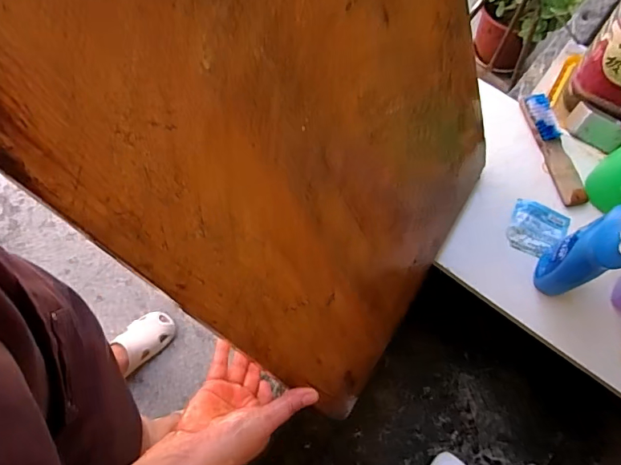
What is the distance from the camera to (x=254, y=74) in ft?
1.018

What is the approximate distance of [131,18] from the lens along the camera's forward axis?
0.771 ft

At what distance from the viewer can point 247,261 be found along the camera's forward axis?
13.95 inches

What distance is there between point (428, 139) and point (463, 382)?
1.600 ft

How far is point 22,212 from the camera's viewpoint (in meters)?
1.393

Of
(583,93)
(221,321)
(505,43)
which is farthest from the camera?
(505,43)

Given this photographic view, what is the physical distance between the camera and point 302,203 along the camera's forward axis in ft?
1.280

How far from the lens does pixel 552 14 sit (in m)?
1.322

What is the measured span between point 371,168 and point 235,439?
28.4 cm

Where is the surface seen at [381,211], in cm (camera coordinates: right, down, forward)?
(7.9, -2.4, 49.7)

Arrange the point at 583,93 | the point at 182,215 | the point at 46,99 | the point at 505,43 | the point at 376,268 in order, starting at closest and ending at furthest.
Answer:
the point at 46,99 → the point at 182,215 → the point at 376,268 → the point at 583,93 → the point at 505,43

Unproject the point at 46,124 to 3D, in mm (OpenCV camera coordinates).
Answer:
(-129, -53, 219)

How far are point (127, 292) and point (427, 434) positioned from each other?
3.076 feet

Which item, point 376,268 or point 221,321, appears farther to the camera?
point 376,268

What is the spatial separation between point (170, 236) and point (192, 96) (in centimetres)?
9.0

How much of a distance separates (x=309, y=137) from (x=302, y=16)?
0.092 metres

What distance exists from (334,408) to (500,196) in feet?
1.389

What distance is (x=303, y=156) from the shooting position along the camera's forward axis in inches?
14.83

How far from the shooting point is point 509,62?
5.088 ft

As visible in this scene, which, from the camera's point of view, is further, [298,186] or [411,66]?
[411,66]

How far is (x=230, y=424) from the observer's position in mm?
387

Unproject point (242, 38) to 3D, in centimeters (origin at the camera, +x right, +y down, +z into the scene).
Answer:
(-4.5, -12.8, 29.4)

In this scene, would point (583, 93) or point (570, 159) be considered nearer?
point (570, 159)
